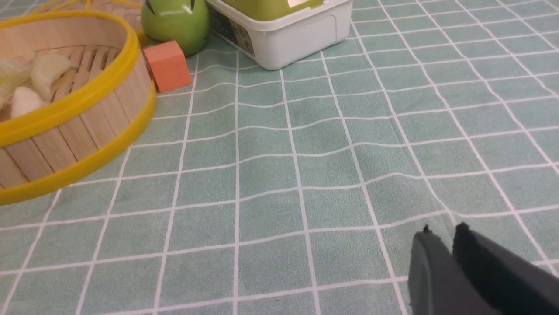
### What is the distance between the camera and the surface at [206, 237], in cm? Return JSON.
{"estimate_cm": 27.7}

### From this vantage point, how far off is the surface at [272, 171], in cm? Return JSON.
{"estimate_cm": 31.7}

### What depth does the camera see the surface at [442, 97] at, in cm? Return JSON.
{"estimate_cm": 37.1}

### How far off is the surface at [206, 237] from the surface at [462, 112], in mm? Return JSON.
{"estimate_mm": 244}

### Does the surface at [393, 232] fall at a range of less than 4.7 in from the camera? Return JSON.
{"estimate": false}

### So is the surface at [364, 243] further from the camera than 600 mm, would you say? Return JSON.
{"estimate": false}

